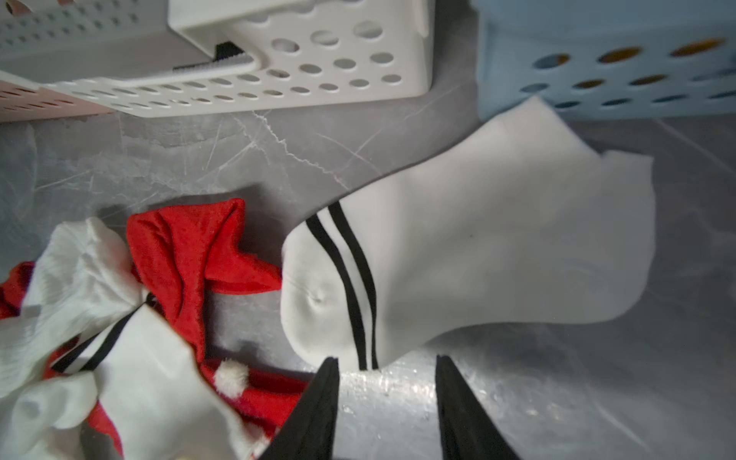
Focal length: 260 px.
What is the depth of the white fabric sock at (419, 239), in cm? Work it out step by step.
Actual span ~ 16.9 cm
Opposite edges: (282, 268), (652, 191)
Span in the image = sqrt((652 - 282)**2 + (268 - 191)**2) = 378 px
Distance = focal length * actual span / span in the image = 260 * 16.9 / 378 = 11.6 cm
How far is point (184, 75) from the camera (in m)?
0.106
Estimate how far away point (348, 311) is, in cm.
13.5
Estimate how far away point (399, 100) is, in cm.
13.2
